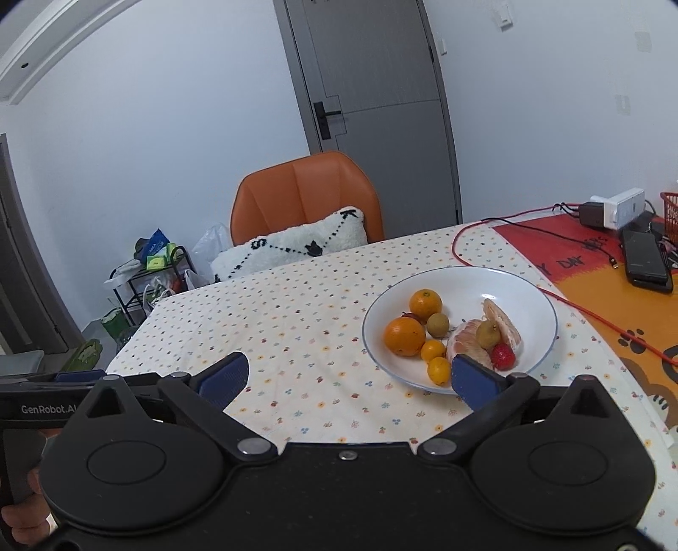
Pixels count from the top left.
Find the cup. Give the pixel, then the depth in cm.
No cup visible
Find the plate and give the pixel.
(526, 292)
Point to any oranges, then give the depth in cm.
(404, 335), 30.6 centimeters
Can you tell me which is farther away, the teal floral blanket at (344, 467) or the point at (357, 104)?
No teal floral blanket in view
